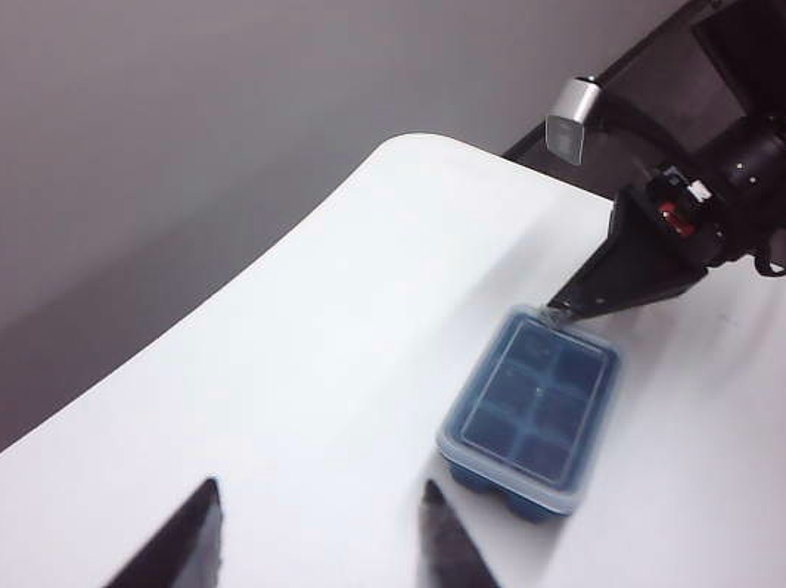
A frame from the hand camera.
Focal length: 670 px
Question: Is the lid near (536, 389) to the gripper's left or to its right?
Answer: Right

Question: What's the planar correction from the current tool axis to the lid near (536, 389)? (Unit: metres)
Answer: 0.084 m to the right, 0.154 m down

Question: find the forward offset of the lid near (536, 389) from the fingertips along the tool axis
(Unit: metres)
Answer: 0.196 m

